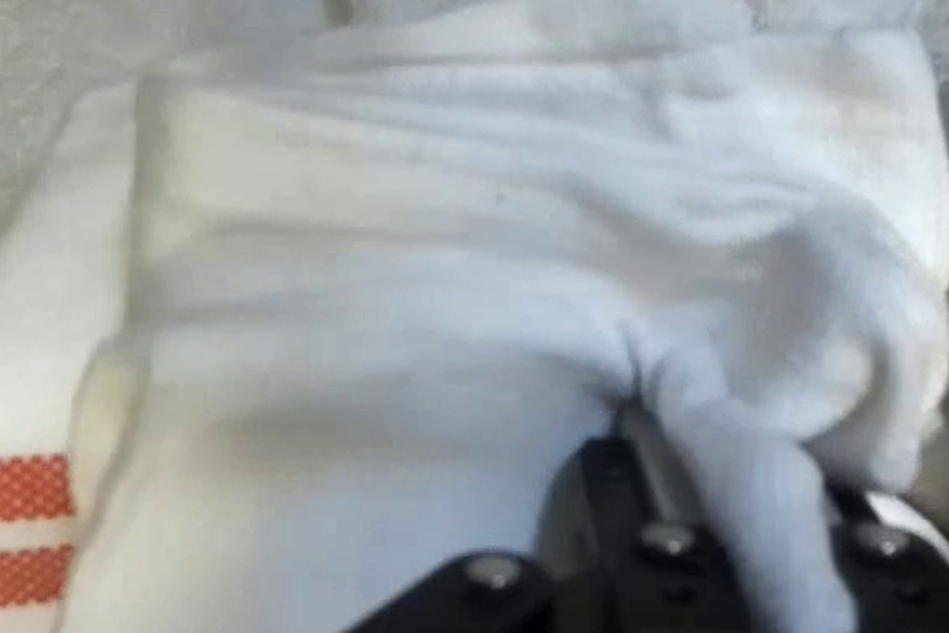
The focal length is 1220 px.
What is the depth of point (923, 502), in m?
0.205
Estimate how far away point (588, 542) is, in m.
0.146
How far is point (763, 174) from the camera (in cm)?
15.8
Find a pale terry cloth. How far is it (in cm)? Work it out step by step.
Location: (525, 210)
Edge pixels: (72, 450), (948, 327)
Size in the image = sqrt((948 - 72)^2 + (450 - 327)^2) = 885 px
Actual size: about 11.3 cm
Distance = focal length * actual size / size in the image = 1220 * 11.3 / 885 = 15.6 cm
